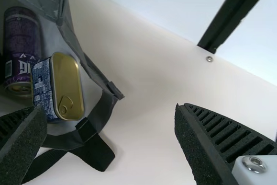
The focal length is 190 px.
Longest side of the purple can at <21, 50> — how long? -> 15.4 cm
Find the depth of the purple can at <21, 50>. -> 28.9 cm
What's the range from the camera to the gold-lidded tin at <69, 86>? -> 28.3 cm
